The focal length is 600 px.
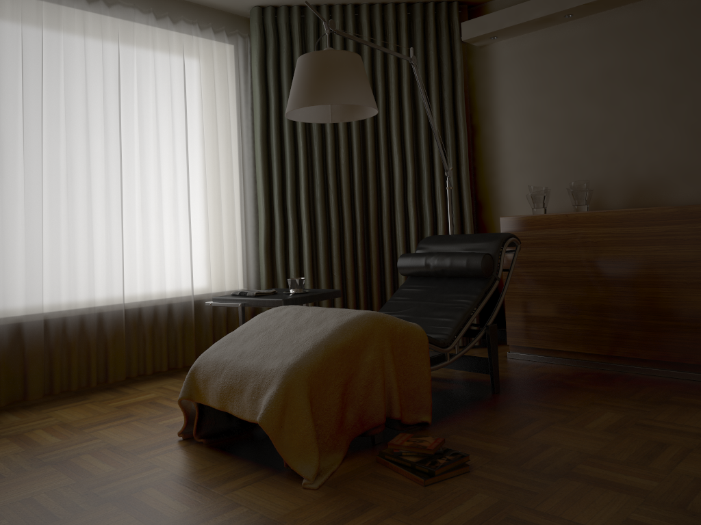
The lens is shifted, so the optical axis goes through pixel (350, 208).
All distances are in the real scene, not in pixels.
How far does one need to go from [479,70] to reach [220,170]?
2024 mm

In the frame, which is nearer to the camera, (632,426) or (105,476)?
(105,476)

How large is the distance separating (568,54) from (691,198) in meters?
1.21

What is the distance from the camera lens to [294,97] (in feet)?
9.16

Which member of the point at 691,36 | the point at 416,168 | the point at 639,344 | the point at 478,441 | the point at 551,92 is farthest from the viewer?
the point at 416,168

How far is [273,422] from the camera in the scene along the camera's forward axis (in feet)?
6.70

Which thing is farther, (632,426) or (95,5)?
(95,5)

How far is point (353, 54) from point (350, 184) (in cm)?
157

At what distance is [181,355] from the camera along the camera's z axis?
380cm

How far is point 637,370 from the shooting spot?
10.8 ft

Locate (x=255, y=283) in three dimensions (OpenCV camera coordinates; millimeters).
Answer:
(-677, 534, 4285)

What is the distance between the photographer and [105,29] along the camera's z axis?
3614 mm

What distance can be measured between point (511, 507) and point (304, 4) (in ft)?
11.5

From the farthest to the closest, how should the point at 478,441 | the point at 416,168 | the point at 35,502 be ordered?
the point at 416,168 > the point at 478,441 > the point at 35,502

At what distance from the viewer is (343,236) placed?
4.27 metres

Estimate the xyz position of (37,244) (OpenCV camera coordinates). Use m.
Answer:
(-1.68, 0.19, 3.24)

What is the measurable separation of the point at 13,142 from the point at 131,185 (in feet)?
2.22

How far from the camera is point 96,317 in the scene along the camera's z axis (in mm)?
3461

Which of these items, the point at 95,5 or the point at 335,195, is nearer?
the point at 95,5

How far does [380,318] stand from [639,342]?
5.50 ft

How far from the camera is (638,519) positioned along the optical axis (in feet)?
5.51

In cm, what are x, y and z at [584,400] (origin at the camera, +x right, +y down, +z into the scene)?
(109, 90, 282)

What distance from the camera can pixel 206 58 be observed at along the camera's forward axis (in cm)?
413
